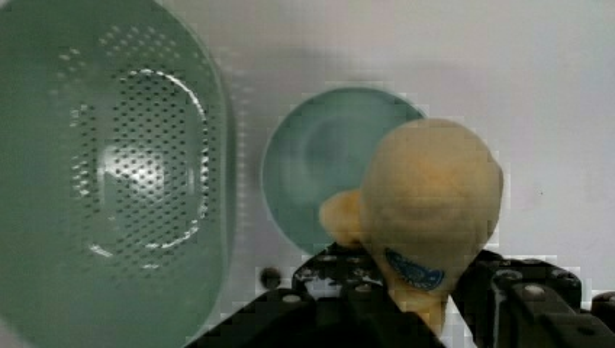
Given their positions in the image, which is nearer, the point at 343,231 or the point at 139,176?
the point at 343,231

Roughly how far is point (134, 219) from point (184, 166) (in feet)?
0.194

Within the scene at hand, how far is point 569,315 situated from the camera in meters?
0.095

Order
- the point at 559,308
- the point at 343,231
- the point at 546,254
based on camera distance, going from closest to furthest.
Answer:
1. the point at 559,308
2. the point at 343,231
3. the point at 546,254

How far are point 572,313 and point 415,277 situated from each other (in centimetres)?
4.2

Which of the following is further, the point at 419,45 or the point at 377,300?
the point at 419,45

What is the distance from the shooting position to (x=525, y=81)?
381mm

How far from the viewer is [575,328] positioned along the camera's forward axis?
0.287 feet

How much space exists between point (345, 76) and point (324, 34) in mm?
41

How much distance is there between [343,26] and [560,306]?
1.043ft

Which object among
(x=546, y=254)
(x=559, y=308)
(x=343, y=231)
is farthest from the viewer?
(x=546, y=254)

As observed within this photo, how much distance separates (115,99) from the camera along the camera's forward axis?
365mm

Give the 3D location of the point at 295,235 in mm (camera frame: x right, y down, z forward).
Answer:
(-15, 54, 356)

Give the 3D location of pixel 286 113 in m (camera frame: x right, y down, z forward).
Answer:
(-0.023, -0.046, 0.373)

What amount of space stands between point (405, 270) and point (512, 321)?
0.101 ft

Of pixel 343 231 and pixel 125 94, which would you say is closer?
pixel 343 231

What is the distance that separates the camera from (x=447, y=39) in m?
0.385

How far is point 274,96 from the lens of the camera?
375mm

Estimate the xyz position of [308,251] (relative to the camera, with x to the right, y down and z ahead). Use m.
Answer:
(-0.005, 0.066, 0.353)

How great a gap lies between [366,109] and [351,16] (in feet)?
0.270

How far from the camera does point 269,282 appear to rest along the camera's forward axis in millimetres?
349

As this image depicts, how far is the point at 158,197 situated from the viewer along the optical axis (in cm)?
36.5

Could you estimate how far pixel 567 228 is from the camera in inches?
14.34
